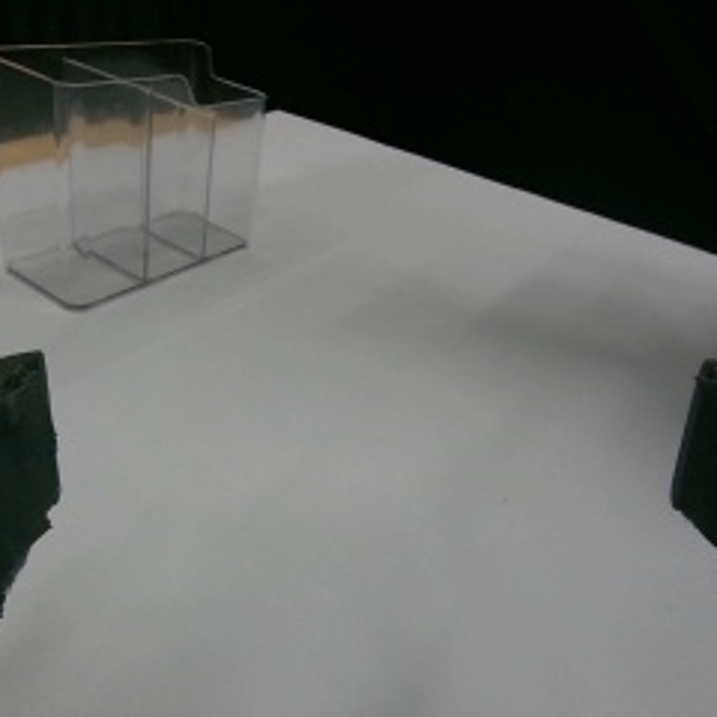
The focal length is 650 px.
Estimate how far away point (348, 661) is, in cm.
17.8
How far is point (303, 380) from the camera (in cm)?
28.3
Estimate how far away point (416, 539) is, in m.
0.218
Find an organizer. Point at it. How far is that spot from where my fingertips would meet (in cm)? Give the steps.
Where the fingertips would meet: at (360, 402), depth ≈ 11.4 cm
Organizer: at (120, 126), depth ≈ 27.3 cm
Ahead = object depth − fingertip depth = 27.3 − 11.4 = 15.9 cm
Right of the fingertips ≈ -8.7 cm
Down from the fingertips ≈ -10.6 cm
Straight-line distance = √(ahead² + right² + down²) = √(15.9² + (-8.7)² + (-10.6)²) = 21.0 cm
